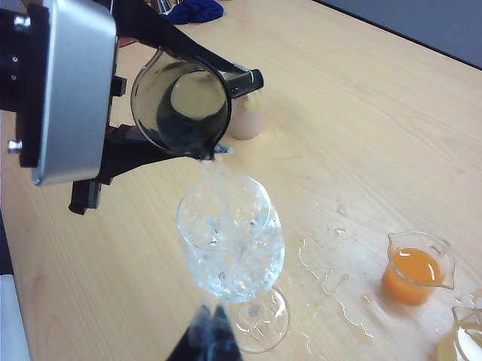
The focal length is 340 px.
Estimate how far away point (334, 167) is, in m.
0.504
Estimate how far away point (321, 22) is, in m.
0.795
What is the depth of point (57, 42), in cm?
11.8
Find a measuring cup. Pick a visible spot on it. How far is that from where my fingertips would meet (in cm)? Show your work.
Where the fingertips would meet: at (213, 312), depth ≈ 9.6 cm
Measuring cup: at (429, 252), depth ≈ 35.1 cm
Forward = object depth - fingertip depth = 35.1 - 9.6 = 25.5 cm
Right of the fingertips ≈ 19.7 cm
Down from the fingertips ≈ 3.7 cm
Distance = √(forward² + right² + down²) = √(25.5² + 19.7² + 3.7²) = 32.4 cm
